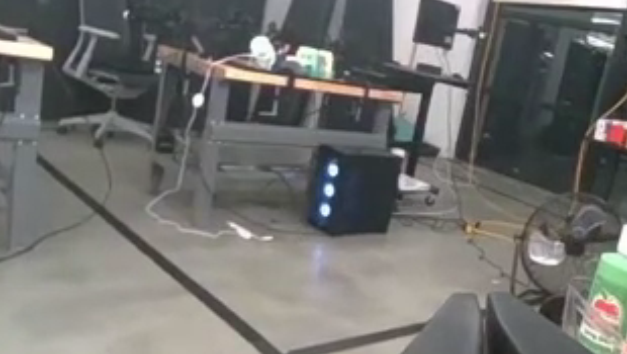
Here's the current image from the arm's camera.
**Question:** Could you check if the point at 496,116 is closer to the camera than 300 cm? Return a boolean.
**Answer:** False

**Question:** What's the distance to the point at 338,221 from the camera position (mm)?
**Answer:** 3757 mm.

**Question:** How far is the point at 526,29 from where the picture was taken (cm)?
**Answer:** 524.5 cm.

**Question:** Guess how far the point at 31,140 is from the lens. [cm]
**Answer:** 289.4 cm.

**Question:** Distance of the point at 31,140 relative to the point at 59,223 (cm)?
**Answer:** 53.4 cm.

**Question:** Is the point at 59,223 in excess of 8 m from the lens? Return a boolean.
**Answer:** False

